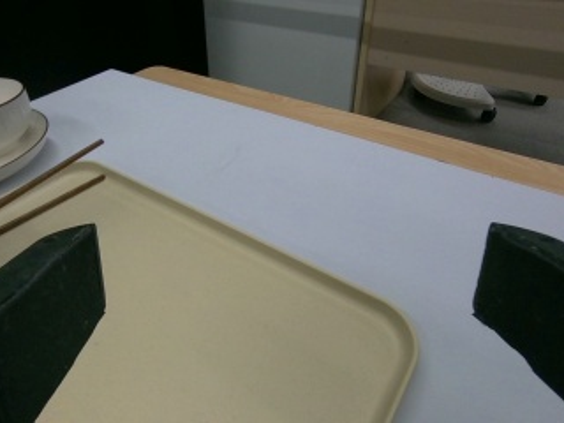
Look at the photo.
**Question:** The surface at 192,134 — depth?
[1] 45.9 centimetres [2] 91.2 centimetres [3] 64.7 centimetres
**Answer:** [1] 45.9 centimetres

**Question:** Which of these is closer to the viewer: the surface at 416,210 or the surface at 346,323?
[1] the surface at 346,323 [2] the surface at 416,210
**Answer:** [1] the surface at 346,323

**Question:** Which is at less depth: the surface at 212,240 or the surface at 432,90?
[1] the surface at 432,90 [2] the surface at 212,240
**Answer:** [2] the surface at 212,240

**Question:** Camera-to-surface at 390,362 range?
[1] 23.9 centimetres [2] 48.0 centimetres
**Answer:** [1] 23.9 centimetres

**Question:** How much distance separates the camera from the surface at 164,365?
[1] 23.2 centimetres [2] 16.2 centimetres
**Answer:** [1] 23.2 centimetres

**Question:** Tell me the distance between the surface at 416,210 and the surface at 164,365.
[1] 24.8 centimetres [2] 49.0 centimetres [3] 34.9 centimetres
**Answer:** [1] 24.8 centimetres

**Question:** Not the pixel distance, the real one: how far is the surface at 192,134 from the surface at 390,362?
[1] 33.6 centimetres [2] 59.6 centimetres
**Answer:** [1] 33.6 centimetres

